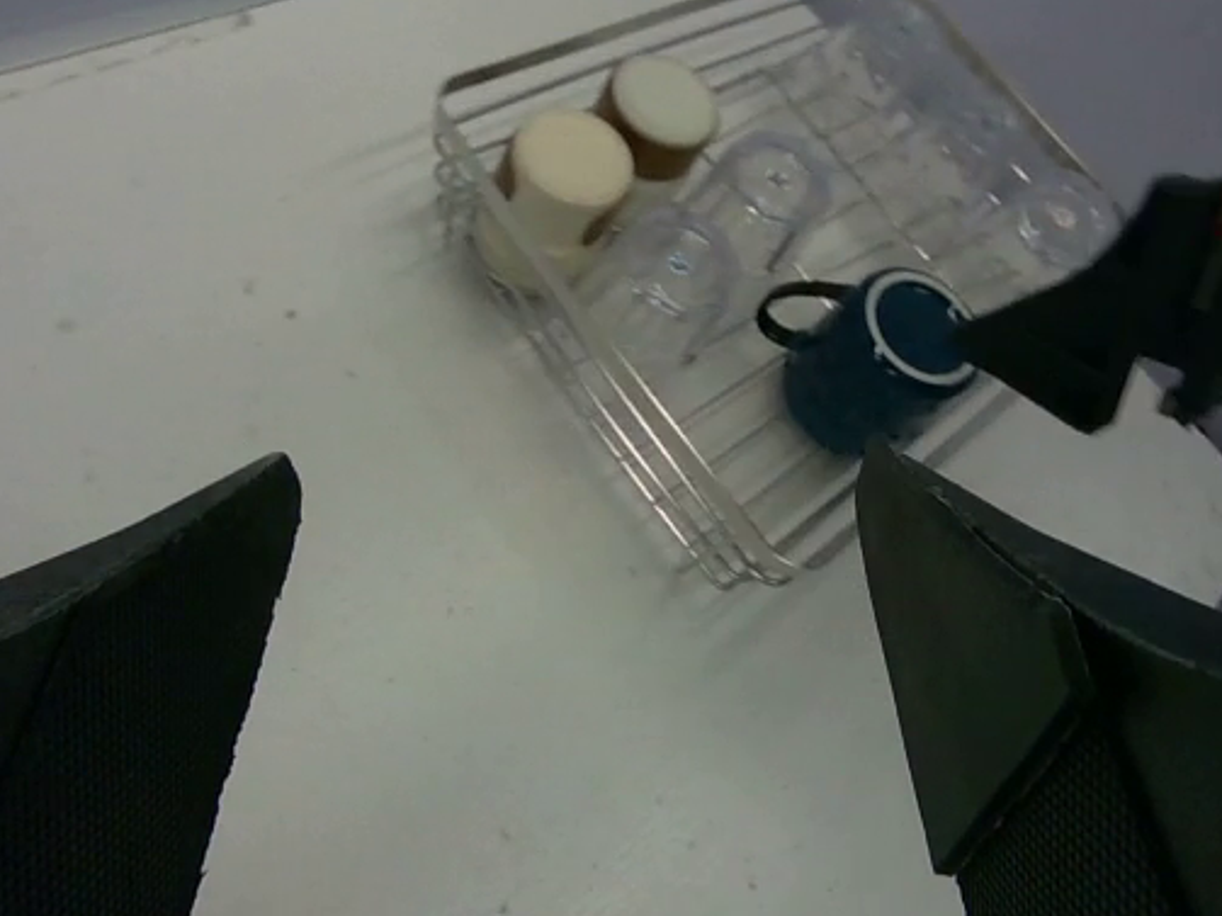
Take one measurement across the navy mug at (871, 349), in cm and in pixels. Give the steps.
Actual size ≈ 9.5 cm
Opposite edges: (851, 285), (900, 440)
Apparent size = √((900 - 851)² + (440 - 285)²) = 163 px
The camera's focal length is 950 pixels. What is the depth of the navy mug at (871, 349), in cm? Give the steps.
Distance = focal length × actual size / apparent size = 950 × 9.5 / 163 = 55.4 cm
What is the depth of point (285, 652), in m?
0.433
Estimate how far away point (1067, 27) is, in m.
0.735
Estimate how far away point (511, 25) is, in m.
0.683
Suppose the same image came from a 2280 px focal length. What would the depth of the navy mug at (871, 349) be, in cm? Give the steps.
Distance = focal length × actual size / apparent size = 2280 × 9.5 / 163 = 132.9 cm
